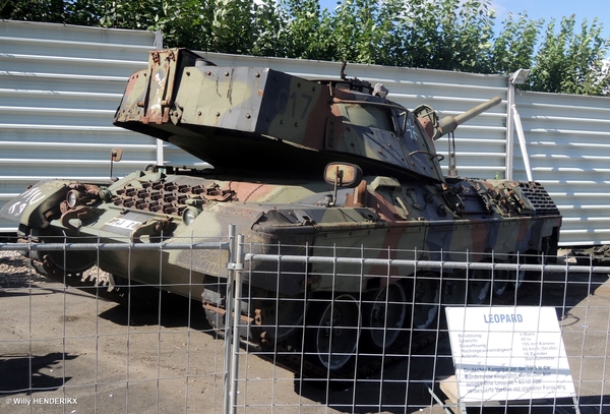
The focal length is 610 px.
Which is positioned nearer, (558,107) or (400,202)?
(400,202)

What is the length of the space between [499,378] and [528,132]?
36.7ft

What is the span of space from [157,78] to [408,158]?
3245 millimetres

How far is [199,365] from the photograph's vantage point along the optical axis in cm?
639

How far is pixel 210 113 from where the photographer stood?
682 cm

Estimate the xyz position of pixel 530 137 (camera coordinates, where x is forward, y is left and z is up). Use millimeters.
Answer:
(14578, -5395, 1656)

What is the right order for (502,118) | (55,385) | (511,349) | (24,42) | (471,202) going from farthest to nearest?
(502,118)
(24,42)
(471,202)
(55,385)
(511,349)

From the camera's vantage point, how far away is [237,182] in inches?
278

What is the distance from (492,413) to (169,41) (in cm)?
1079

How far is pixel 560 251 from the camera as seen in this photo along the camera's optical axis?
14.7m

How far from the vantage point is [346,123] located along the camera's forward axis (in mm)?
7250

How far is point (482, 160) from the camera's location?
46.2ft

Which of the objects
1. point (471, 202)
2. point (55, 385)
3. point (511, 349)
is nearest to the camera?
point (511, 349)

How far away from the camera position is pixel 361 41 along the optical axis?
15.8m

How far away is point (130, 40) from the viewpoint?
444 inches

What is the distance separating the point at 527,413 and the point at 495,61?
47.4 feet

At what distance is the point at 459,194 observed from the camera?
28.0ft

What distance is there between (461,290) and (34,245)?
663 centimetres

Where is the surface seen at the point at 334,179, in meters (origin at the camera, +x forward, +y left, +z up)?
(5.98, -0.29, 0.27)

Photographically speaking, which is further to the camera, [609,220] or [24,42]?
[609,220]

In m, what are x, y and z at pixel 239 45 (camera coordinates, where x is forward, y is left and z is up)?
(14.24, 1.53, 3.78)

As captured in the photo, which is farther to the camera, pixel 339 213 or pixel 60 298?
pixel 60 298

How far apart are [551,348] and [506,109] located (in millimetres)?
10537
